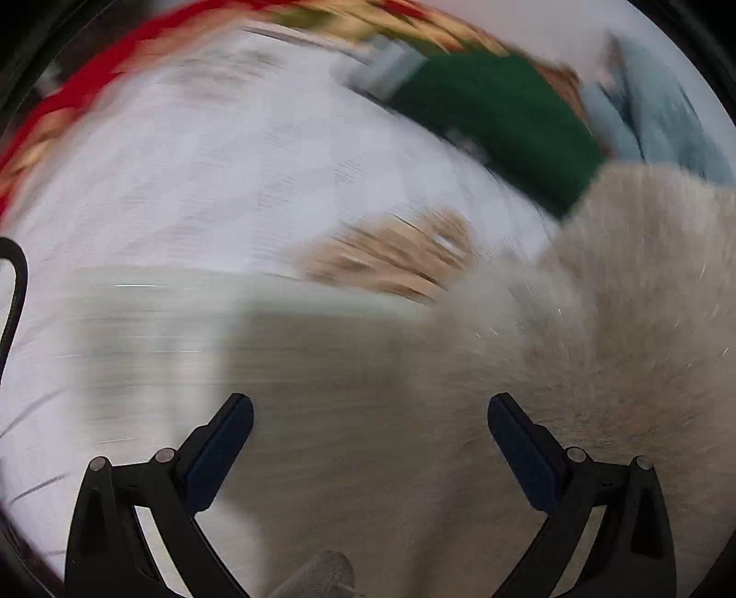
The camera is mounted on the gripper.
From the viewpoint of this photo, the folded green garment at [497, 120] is 0.231 m away.
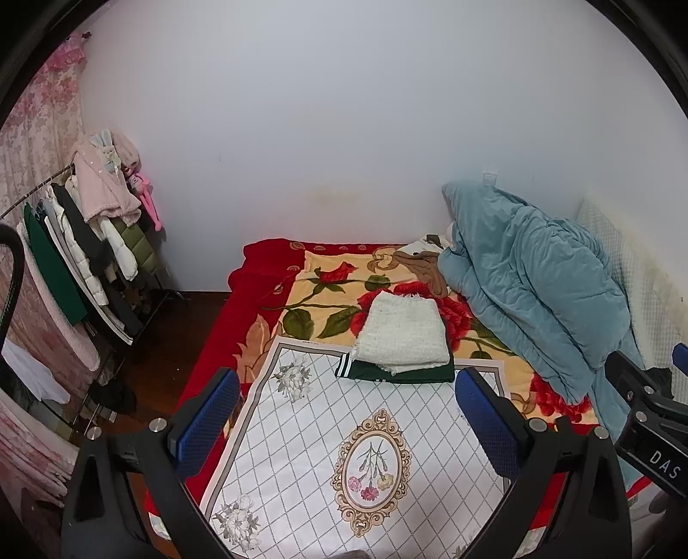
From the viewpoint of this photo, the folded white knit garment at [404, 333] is 0.788 m away.
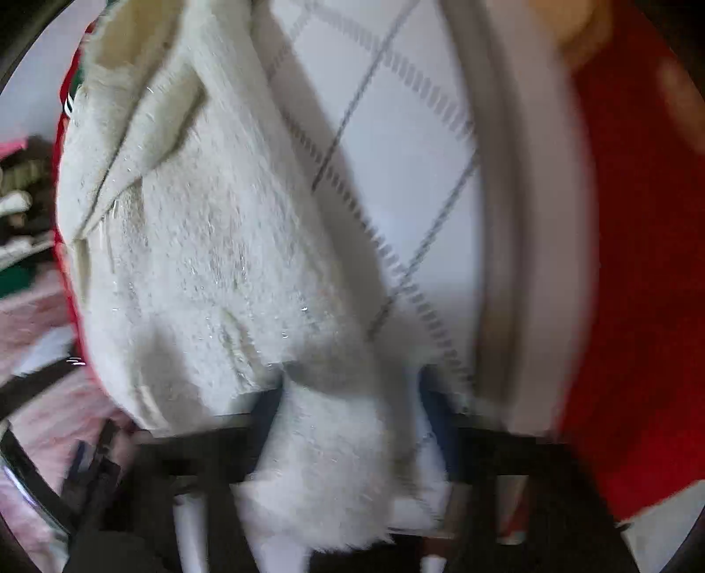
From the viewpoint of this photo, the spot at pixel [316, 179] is 0.098 m away.
